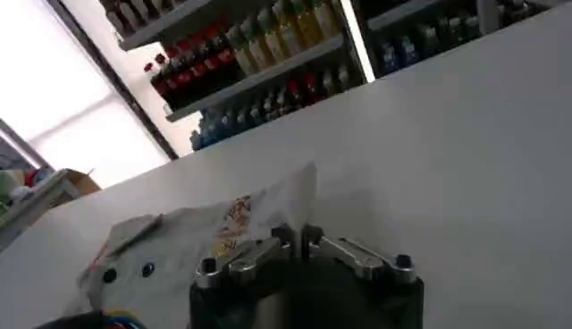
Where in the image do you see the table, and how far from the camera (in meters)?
(465, 161), 0.256 meters

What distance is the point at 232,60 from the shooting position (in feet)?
4.091

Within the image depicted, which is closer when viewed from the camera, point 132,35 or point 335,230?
point 335,230

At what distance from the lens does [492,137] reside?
264mm

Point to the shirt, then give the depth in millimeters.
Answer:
(192, 236), 337 millimeters

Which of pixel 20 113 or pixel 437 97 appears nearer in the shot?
pixel 437 97

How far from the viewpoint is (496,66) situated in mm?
351

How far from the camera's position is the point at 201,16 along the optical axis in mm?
1433

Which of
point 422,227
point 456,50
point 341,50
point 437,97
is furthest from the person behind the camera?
point 341,50

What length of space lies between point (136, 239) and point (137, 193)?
0.219m

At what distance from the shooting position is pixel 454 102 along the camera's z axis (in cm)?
33.2

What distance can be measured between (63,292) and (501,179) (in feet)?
1.700

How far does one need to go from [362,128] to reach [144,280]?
0.306 m

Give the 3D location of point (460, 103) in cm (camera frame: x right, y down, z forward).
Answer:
(19.0, -7.4, 32.5)

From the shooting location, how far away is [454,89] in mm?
351

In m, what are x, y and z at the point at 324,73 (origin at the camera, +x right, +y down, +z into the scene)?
(0.155, -0.419, 1.287)

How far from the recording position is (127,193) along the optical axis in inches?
23.30

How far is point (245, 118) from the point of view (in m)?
1.373

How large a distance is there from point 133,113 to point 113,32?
0.547 m
